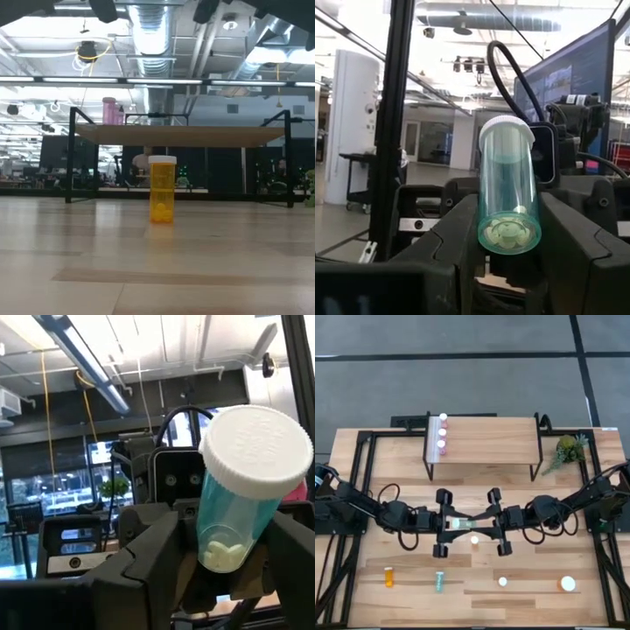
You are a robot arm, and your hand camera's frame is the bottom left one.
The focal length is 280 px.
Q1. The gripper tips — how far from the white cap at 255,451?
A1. Roughly 0.056 m.

